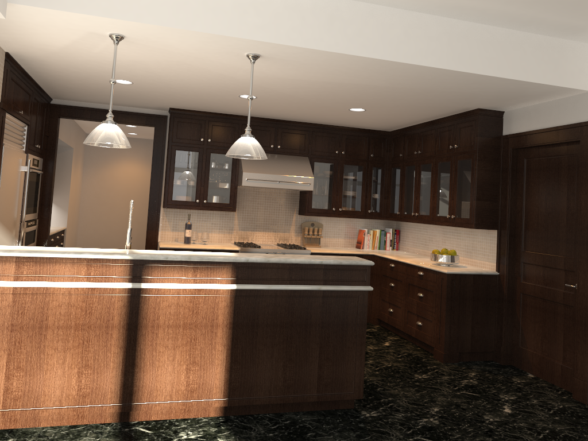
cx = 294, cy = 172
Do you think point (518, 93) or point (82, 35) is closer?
point (82, 35)

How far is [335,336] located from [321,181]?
3.39 m

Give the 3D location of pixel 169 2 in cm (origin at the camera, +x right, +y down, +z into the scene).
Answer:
(-82, -113, 335)

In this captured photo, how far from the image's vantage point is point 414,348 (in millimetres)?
5507

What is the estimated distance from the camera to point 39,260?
123 inches

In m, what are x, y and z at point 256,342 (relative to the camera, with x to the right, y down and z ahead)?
(-0.26, 1.17, 3.50)

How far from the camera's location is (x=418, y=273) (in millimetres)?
5576

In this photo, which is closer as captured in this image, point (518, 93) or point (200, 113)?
point (518, 93)

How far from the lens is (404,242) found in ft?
23.5

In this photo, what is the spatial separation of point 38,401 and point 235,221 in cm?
386

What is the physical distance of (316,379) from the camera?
3605mm

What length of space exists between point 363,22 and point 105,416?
3.22 metres

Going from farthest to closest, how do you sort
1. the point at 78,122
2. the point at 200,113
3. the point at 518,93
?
the point at 78,122, the point at 200,113, the point at 518,93

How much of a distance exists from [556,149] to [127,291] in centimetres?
395

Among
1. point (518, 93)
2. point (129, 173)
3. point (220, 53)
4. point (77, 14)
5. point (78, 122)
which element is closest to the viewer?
point (77, 14)

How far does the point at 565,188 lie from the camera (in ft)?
15.2

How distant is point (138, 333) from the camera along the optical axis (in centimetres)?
328

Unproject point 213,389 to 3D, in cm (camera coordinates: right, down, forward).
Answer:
(-54, 146, 340)

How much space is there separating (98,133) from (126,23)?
29.6 inches

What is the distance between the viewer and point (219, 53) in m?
3.86

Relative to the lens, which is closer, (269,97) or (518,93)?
(518,93)

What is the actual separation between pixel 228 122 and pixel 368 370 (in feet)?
11.4

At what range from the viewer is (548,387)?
447cm
